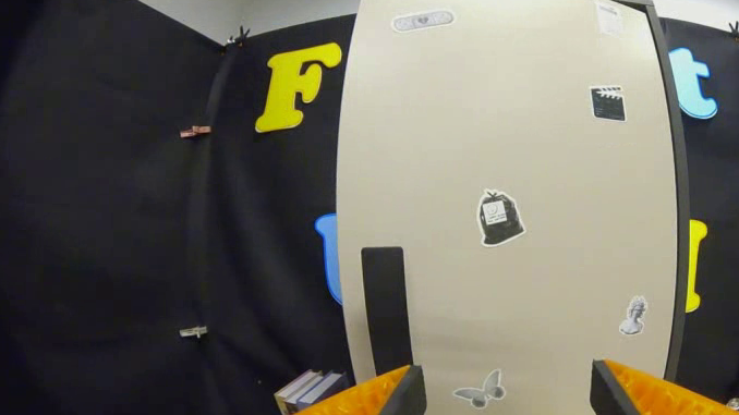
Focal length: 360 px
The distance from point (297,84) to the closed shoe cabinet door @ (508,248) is 92.3 centimeters.
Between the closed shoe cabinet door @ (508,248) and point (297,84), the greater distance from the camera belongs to point (297,84).
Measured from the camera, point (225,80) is 110.2 centimeters away.
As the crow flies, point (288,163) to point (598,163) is 84.0 centimeters.
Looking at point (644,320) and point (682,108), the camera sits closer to point (644,320).
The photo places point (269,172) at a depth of 100.2 centimeters.
